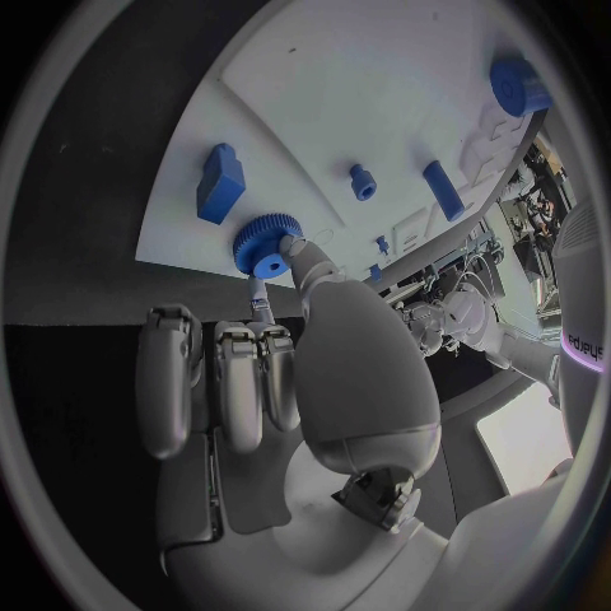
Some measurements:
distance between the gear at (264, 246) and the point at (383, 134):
9.8 centimeters
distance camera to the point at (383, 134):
6.7 centimeters
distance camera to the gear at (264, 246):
12.3 centimeters
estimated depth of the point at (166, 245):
9.5 centimeters
